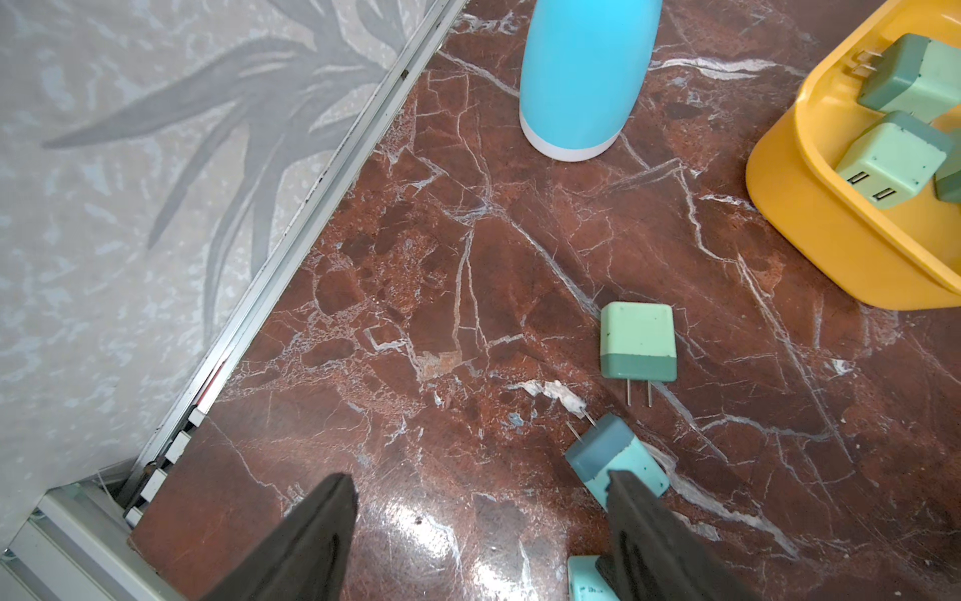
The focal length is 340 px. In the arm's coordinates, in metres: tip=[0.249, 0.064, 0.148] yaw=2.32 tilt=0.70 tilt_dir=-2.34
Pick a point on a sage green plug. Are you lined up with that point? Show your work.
Sage green plug: pixel (638, 347)
Where the gripper would land if lowered straight down: (488, 426)
Offset right in the image ≈ 0.095 m
Offset up in the image ≈ 0.047 m
Image right, in the arm's axes = (cos(yaw), sin(yaw)) = (cos(2.32), sin(2.32)) = (-0.681, 0.732)
Image up, in the arm's axes = (-sin(yaw), cos(yaw)) = (-0.732, -0.681)
Move = offset right * image right + offset up * image up = 0.095 * (-0.681, 0.732) + 0.047 * (-0.732, -0.681) = (-0.099, 0.038) m
New position = tip + move = (0.249, 0.064) + (-0.099, 0.038) = (0.150, 0.102) m
Distance to move = sqrt((-0.099)^2 + 0.038^2) = 0.106 m
Lined up (within 0.02 m)? 0.106 >= 0.02, so no
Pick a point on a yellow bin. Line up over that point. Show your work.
Yellow bin: pixel (849, 243)
Where the gripper would land if lowered straight down: (488, 426)
Offset right in the image ≈ 0.215 m
Offset up in the image ≈ 0.100 m
Image right, in the arm's axes = (cos(yaw), sin(yaw)) = (cos(2.32), sin(2.32)) = (-0.681, 0.732)
Image up, in the arm's axes = (-sin(yaw), cos(yaw)) = (-0.732, -0.681)
Move = offset right * image right + offset up * image up = 0.215 * (-0.681, 0.732) + 0.100 * (-0.732, -0.681) = (-0.220, 0.089) m
New position = tip + move = (0.249, 0.064) + (-0.220, 0.089) = (0.029, 0.153) m
Distance to move = sqrt((-0.220)^2 + 0.089^2) = 0.237 m
Lined up to begin with (within 0.02 m)? 0.237 >= 0.02, so no
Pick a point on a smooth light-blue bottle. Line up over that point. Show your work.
Smooth light-blue bottle: pixel (588, 48)
Where the gripper would land if lowered straight down: (488, 426)
Offset right in the image ≈ 0.060 m
Offset up in the image ≈ 0.193 m
Image right, in the arm's axes = (cos(yaw), sin(yaw)) = (cos(2.32), sin(2.32)) = (-0.681, 0.732)
Image up, in the arm's axes = (-sin(yaw), cos(yaw)) = (-0.732, -0.681)
Move = offset right * image right + offset up * image up = 0.060 * (-0.681, 0.732) + 0.193 * (-0.732, -0.681) = (-0.182, -0.088) m
New position = tip + move = (0.249, 0.064) + (-0.182, -0.088) = (0.067, -0.024) m
Distance to move = sqrt((-0.182)^2 + (-0.088)^2) = 0.202 m
Lined up to begin with (within 0.02 m)? 0.202 >= 0.02, so no
